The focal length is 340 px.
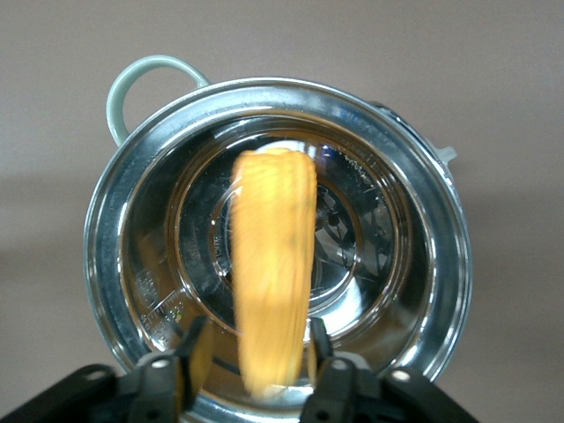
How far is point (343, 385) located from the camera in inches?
4.13

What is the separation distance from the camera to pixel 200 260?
0.944 feet

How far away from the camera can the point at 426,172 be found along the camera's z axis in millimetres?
184

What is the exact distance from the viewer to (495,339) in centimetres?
33.3

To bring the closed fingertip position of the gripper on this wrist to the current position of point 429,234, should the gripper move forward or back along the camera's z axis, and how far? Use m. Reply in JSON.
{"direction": "forward", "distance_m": 0.033}

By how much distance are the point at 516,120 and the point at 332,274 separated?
0.211 metres

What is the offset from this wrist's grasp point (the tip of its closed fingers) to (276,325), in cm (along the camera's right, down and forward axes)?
(0.7, 0.0, 1.7)

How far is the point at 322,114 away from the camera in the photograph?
0.193 meters

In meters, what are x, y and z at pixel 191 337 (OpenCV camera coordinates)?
(-0.037, 0.050, 0.137)

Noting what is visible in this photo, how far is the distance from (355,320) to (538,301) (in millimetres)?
191

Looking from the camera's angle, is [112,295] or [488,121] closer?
[112,295]

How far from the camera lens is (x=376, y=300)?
26.4 cm

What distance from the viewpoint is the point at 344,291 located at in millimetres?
290

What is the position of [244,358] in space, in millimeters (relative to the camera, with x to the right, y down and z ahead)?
(-22, 80, 187)

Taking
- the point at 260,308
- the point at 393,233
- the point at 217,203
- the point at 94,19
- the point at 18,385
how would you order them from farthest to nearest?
the point at 18,385 > the point at 94,19 > the point at 217,203 > the point at 393,233 > the point at 260,308

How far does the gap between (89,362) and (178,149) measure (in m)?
0.326

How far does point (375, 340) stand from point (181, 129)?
194 mm

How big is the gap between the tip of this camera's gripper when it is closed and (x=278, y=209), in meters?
0.063

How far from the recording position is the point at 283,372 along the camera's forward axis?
0.602 feet

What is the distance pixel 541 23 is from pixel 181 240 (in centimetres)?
34.8

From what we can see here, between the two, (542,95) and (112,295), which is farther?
(542,95)

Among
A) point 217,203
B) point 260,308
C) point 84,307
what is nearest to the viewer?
point 260,308

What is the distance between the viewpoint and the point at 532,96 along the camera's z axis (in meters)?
0.292

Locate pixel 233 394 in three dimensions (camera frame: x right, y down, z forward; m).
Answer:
(-0.034, 0.119, 0.222)

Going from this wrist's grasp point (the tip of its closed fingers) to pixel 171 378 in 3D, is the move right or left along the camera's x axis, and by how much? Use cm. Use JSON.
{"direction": "left", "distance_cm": 2.5}

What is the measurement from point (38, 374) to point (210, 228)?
322 mm
